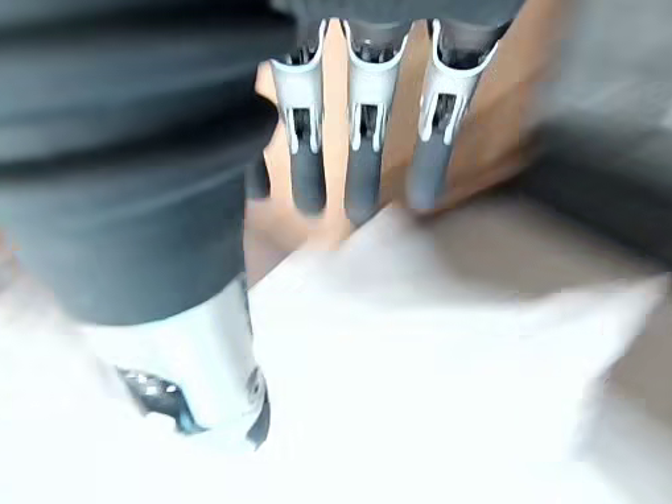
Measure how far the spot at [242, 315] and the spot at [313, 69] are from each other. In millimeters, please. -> 70 mm
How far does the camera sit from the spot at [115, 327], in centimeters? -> About 7 cm from the camera.
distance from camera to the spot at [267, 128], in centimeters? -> Depth: 7 cm.
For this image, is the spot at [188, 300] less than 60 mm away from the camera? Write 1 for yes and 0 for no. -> 0
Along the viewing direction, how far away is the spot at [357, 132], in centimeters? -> The depth is 13 cm.
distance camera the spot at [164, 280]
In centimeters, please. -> Roughly 7 cm.
